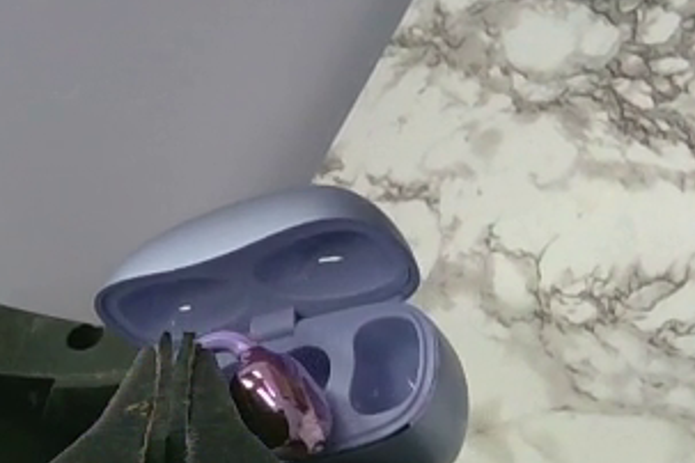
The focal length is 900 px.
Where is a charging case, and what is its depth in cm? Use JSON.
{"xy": [306, 271], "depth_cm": 15.9}
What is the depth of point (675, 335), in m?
0.408
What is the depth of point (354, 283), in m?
0.156
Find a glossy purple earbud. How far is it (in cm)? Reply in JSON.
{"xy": [280, 399], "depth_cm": 14.0}
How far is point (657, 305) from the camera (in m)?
0.424
